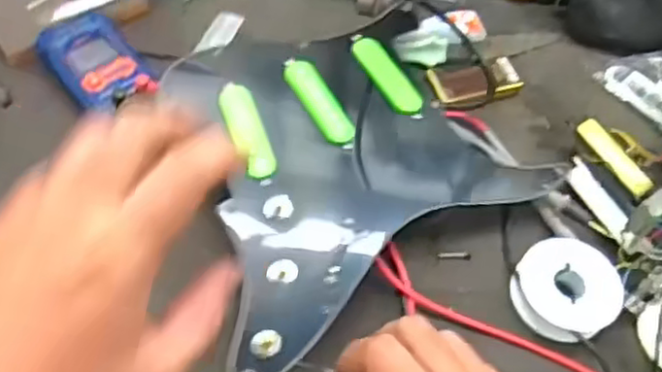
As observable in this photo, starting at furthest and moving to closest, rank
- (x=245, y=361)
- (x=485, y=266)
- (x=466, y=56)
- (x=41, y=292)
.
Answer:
(x=466, y=56)
(x=485, y=266)
(x=245, y=361)
(x=41, y=292)

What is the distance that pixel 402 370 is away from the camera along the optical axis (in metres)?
0.35

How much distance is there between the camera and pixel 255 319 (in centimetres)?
38.8

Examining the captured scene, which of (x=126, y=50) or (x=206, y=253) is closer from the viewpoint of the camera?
(x=206, y=253)

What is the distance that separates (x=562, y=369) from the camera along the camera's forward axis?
43.7cm

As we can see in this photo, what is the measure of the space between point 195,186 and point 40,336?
0.08 metres

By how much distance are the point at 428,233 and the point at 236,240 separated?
0.14 m

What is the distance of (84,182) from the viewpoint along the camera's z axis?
0.27 m

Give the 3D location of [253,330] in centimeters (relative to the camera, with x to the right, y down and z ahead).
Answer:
(-4.5, 8.2, 38.4)

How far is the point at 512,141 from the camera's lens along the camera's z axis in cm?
53.3

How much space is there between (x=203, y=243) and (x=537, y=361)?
0.725 feet

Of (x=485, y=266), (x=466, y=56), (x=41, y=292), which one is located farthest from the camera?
(x=466, y=56)

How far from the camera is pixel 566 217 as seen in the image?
0.47 m

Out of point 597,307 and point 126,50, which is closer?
point 597,307

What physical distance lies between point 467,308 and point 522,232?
73mm

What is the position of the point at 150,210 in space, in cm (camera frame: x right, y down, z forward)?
(-7.1, 0.9, 26.0)

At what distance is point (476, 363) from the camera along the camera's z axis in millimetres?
375

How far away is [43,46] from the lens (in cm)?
49.9

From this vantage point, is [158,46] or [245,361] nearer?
[245,361]

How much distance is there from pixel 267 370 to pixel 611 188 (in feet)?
0.86

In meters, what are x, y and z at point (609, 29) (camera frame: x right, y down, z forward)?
(0.227, -0.129, 0.577)

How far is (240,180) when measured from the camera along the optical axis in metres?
0.43

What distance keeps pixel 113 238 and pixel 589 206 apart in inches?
13.39
